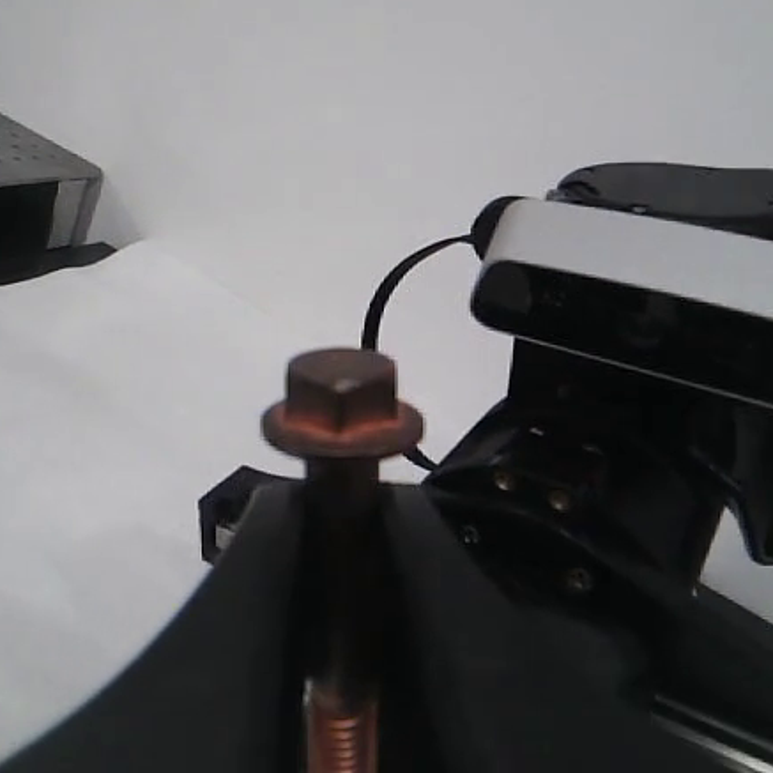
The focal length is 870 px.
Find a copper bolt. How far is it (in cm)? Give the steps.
Position in the image: (340, 420)
Opposite edges: (332, 349), (378, 694)
Size in the image = √((378 - 332)² + (694 - 349)²) = 348 px
Physical size ≈ 4.2 cm
Distance from the camera = focal length × physical size / size in the image = 870 × 4.2 / 348 = 10.5 cm
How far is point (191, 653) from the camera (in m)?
0.076
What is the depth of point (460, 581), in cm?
8.9
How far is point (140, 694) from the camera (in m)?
0.070
